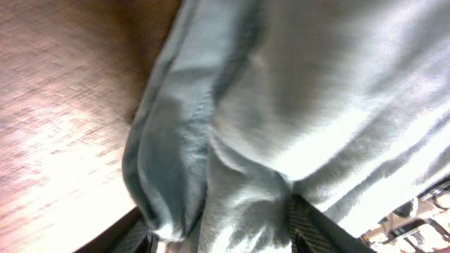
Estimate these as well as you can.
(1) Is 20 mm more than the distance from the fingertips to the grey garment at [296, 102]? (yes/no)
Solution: No.
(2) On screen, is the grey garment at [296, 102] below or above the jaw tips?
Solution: Above.
